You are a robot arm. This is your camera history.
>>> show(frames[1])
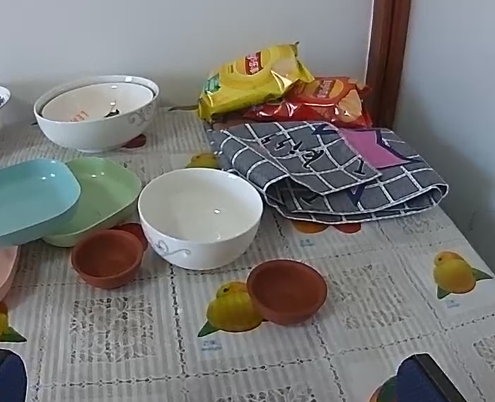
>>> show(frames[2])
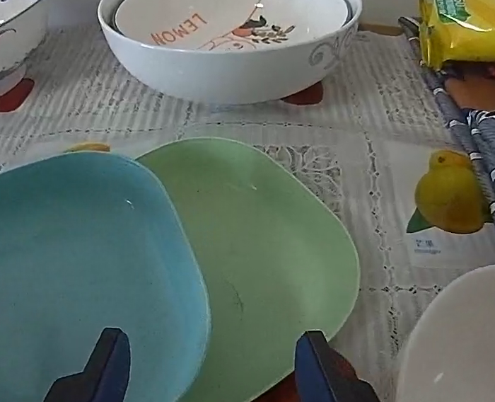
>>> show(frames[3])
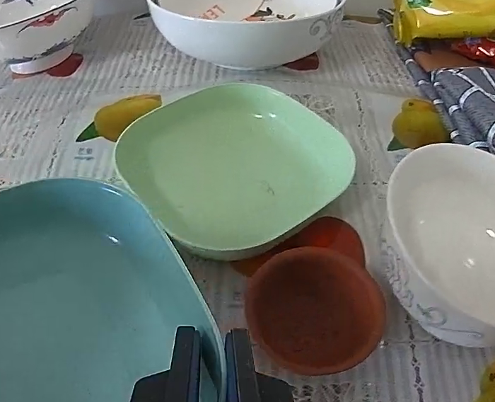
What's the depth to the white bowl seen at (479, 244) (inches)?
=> 9.8 inches
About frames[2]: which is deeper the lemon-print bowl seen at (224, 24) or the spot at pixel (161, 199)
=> the lemon-print bowl seen at (224, 24)
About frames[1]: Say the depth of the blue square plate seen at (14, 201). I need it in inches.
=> 17.7 inches
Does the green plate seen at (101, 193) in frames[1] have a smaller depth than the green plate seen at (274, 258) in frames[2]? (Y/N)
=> N
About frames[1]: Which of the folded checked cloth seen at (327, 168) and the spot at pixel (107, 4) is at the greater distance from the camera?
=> the spot at pixel (107, 4)
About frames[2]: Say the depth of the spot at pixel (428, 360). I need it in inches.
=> 5.7 inches
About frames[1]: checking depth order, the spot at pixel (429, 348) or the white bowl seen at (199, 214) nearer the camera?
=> the spot at pixel (429, 348)
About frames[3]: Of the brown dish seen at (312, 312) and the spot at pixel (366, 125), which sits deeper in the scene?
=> the spot at pixel (366, 125)
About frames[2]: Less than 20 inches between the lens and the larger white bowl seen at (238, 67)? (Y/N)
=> Y
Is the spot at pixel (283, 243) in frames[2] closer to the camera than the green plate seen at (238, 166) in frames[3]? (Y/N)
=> Y
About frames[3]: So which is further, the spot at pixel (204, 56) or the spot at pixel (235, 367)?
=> the spot at pixel (204, 56)
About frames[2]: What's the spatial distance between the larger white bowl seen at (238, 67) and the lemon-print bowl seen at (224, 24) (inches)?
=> 5.7 inches
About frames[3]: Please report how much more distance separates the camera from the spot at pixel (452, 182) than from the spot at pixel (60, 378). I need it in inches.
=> 4.6 inches
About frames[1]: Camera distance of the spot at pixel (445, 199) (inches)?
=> 27.9 inches
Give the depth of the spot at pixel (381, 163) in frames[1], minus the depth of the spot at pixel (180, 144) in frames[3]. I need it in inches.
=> 9.2 inches
